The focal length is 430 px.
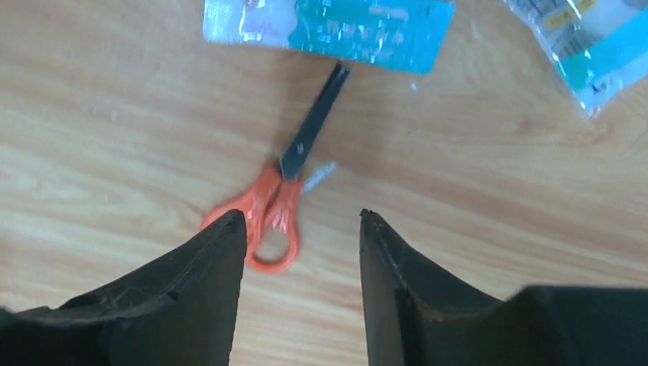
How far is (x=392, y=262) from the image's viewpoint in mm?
96

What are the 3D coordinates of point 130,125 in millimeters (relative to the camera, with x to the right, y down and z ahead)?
(-70, -21, 154)

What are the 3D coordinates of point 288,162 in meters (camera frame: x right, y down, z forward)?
(-0.013, -0.008, 0.160)

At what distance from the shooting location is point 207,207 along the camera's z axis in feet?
0.561

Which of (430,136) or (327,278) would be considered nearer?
(430,136)

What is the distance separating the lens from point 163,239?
0.179 metres

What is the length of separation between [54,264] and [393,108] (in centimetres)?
15.8

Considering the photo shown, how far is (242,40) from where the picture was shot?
5.36 inches

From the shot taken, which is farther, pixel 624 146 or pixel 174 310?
pixel 624 146

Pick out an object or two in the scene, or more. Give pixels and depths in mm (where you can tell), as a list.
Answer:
- small orange-handled scissors (281, 196): 167 mm
- teal sachet (327, 15): 132 mm
- clear bandage packet (598, 9)

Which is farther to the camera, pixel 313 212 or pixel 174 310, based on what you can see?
pixel 313 212

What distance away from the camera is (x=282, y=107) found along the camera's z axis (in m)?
0.151

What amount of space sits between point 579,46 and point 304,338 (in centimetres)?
16.2

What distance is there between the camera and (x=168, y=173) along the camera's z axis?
163 millimetres

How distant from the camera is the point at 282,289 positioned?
192 mm

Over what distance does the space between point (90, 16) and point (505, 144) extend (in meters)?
0.149

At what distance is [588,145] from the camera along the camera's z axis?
15.8cm

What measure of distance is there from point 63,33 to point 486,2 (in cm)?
13.7
